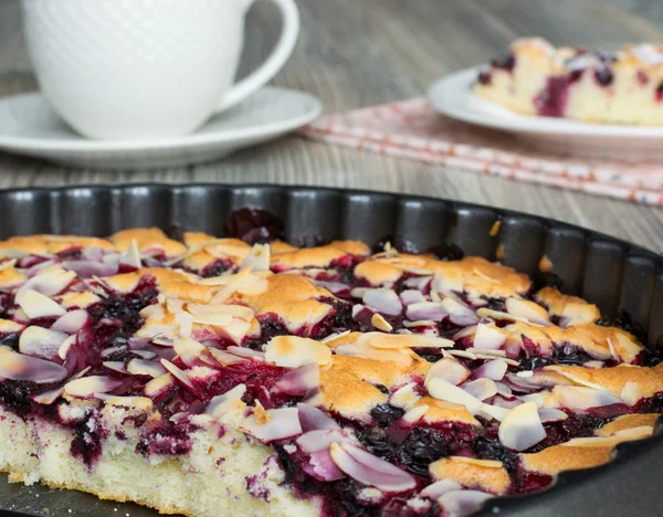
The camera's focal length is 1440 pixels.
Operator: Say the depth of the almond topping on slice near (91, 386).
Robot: approx. 14.5in
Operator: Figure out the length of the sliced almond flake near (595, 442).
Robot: approx. 0.8in
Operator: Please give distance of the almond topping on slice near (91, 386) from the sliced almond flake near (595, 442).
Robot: approx. 5.0in
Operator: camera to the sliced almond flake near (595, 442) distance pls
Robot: approx. 13.4in
